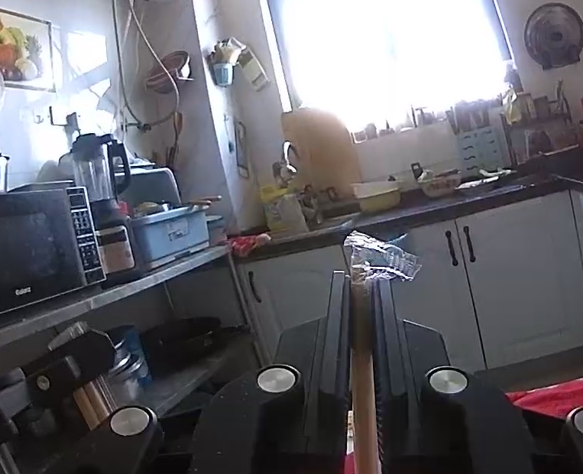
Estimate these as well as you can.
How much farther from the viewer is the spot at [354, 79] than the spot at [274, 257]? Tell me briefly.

Just about 0.42m.

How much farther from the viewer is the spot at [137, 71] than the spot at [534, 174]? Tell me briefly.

Just about 0.29m.

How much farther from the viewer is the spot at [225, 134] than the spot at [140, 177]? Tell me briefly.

Just about 0.44m.

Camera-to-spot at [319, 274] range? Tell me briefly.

Somewhere near 1.71m.

